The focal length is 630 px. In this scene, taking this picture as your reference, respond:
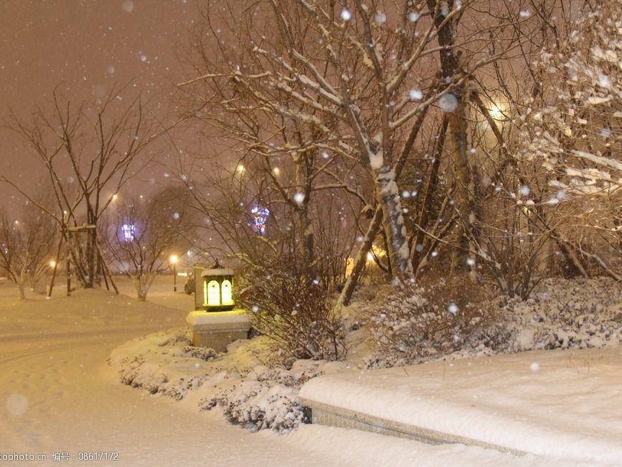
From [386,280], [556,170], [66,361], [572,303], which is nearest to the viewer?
[556,170]

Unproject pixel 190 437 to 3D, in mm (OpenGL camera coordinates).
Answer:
(-1359, -2297, -7081)

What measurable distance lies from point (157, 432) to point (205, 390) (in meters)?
1.61

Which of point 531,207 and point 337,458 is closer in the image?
point 337,458

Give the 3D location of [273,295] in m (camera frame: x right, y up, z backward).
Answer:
(-0.63, -1.03, -10.51)

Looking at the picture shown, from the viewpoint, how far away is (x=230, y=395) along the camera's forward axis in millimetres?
8058

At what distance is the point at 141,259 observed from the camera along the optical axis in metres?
28.9

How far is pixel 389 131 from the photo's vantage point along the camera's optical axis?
10.9 m

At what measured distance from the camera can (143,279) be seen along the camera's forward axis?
93.6 ft

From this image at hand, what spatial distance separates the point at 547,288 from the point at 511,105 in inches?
143

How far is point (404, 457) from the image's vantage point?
17.9 feet

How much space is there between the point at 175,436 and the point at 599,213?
17.9 feet

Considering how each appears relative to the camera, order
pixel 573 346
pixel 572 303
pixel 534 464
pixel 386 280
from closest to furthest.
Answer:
1. pixel 534 464
2. pixel 573 346
3. pixel 572 303
4. pixel 386 280

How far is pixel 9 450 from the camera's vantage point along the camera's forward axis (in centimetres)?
665

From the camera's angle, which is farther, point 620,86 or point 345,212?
point 345,212

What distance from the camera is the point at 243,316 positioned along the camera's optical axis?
12.7m

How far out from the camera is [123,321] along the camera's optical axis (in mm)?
21335

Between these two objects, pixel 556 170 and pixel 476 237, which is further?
pixel 476 237

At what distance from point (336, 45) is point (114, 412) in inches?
366

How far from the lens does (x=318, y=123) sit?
12334mm

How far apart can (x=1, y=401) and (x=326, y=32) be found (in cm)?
812

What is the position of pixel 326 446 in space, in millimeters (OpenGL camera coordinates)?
(151, -2128, -6321)

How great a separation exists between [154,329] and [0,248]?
1441cm
